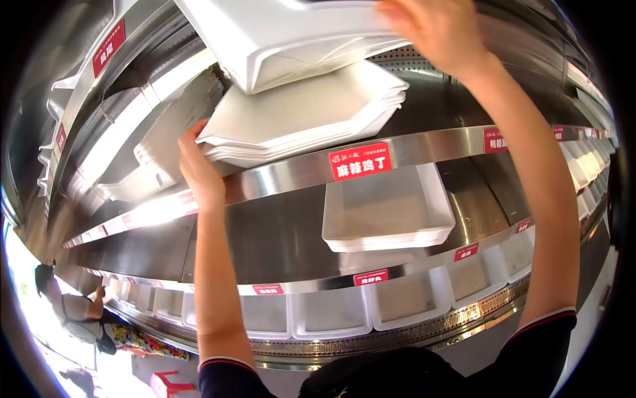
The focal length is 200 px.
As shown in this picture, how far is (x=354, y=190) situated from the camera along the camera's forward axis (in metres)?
0.491

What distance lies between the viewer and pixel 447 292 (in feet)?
1.794

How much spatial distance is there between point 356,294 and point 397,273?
0.668 feet

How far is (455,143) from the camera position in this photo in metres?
0.346

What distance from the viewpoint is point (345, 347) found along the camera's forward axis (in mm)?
651

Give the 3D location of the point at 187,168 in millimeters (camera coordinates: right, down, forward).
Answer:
(-157, -40, 220)

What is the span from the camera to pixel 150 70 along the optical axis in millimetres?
432

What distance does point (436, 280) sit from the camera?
60.9 centimetres

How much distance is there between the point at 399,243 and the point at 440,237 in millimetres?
98

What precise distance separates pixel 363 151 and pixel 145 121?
0.659 meters

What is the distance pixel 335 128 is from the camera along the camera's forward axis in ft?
0.795

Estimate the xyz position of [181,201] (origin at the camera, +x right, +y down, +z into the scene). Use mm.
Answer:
(-237, 2, 312)

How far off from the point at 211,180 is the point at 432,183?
431 millimetres

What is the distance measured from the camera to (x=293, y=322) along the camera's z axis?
2.100ft

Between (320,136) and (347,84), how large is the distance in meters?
0.197

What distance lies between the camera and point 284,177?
432.2 centimetres

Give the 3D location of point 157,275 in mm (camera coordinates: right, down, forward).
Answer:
(-1197, 579, 1158)
